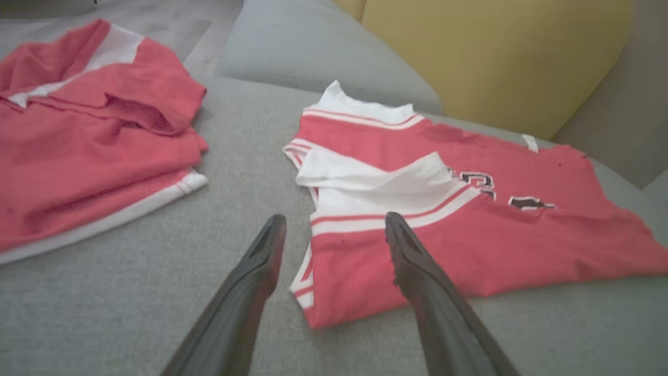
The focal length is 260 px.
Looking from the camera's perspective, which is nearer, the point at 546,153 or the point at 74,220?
the point at 74,220

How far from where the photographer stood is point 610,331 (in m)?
0.187

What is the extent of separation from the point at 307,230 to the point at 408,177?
3.51 inches

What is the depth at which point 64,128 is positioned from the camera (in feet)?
0.546

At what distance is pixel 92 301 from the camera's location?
0.120m

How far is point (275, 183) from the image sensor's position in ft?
0.663

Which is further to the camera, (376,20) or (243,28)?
(376,20)

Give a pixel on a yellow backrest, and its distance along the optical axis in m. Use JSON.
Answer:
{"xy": [496, 58], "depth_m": 0.566}

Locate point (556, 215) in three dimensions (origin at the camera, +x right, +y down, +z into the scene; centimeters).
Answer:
(21.4, 1.5, 24.0)

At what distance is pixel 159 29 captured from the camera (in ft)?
4.866

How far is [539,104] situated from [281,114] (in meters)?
0.660

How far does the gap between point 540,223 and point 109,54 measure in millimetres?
461

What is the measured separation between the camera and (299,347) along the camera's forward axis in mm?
131

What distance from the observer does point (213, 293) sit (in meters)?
0.137

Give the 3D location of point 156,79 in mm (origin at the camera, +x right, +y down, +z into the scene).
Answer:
(-167, -114, 234)

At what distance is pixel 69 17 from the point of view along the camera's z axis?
1.318 m

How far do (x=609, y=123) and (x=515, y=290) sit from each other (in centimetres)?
73.7

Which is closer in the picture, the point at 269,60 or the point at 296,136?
the point at 296,136
